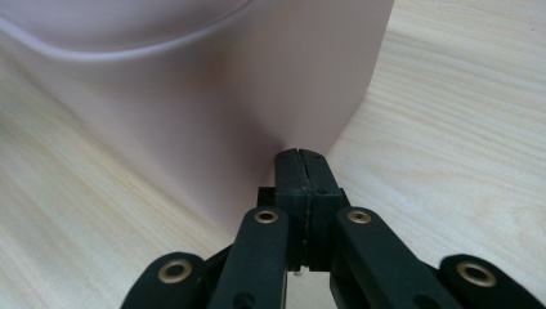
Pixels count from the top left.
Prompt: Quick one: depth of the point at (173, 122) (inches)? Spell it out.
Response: Three inches.

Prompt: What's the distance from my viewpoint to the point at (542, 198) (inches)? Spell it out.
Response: Six inches.

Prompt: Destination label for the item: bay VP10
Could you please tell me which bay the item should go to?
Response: The item should go to bay VP10.

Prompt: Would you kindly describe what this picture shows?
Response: A black gripper with brass-coloured pivots is in front of a smooth, pale pinkish object with a rounded rim, over a light surface with a wood-grain pattern.

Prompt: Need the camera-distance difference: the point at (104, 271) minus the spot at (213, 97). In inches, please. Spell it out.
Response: Three inches.

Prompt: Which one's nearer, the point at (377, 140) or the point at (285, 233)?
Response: The point at (285, 233).

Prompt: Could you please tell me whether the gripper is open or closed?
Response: It is closed.

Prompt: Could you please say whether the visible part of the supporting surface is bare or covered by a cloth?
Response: The visible part of the surface is bare.

